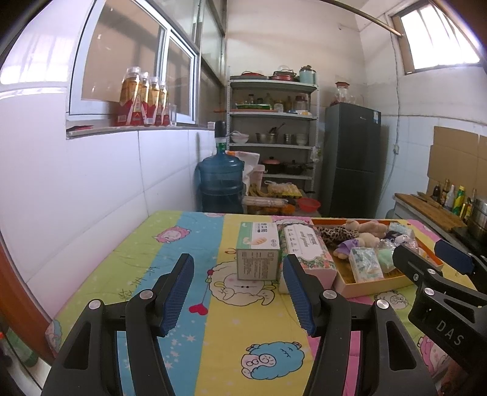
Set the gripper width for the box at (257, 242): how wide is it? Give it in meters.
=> 0.063 m
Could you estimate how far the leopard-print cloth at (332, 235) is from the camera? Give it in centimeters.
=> 35.1 cm
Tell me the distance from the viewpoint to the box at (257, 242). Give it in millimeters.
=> 279 mm
